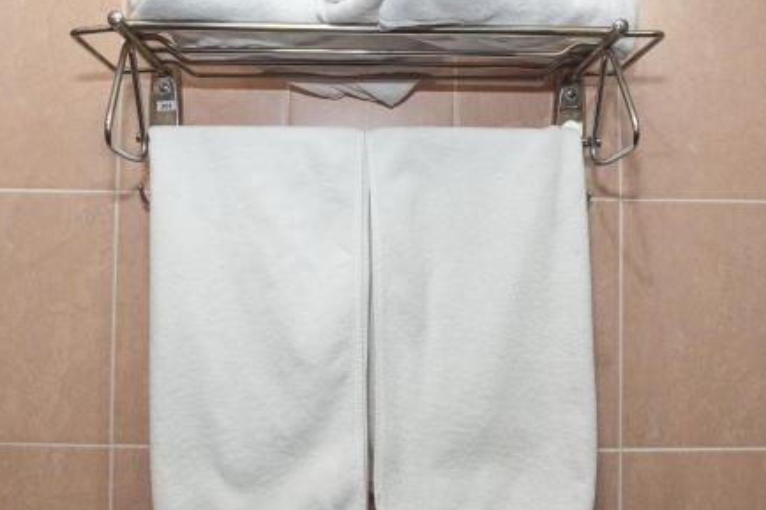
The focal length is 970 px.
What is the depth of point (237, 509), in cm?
107.1
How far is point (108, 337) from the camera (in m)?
1.19
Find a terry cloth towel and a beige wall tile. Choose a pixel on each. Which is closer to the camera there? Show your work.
Terry cloth towel: pixel (480, 336), depth ≈ 108.9 cm
Beige wall tile: pixel (699, 325), depth ≈ 122.2 cm
Comparison: 108.9 < 122.2
Closer: terry cloth towel
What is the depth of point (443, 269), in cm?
109.8
